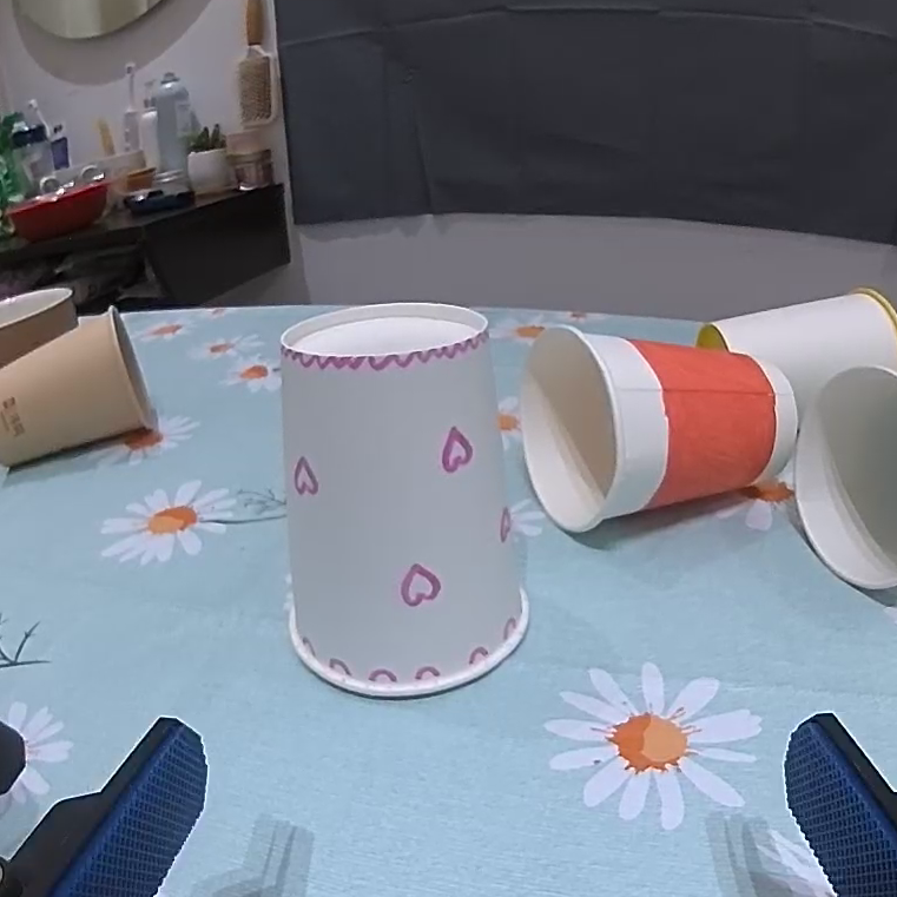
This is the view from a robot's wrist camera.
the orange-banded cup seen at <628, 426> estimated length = 4.2 inches
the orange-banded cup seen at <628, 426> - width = 2.3 inches
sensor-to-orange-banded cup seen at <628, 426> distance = 8.9 inches
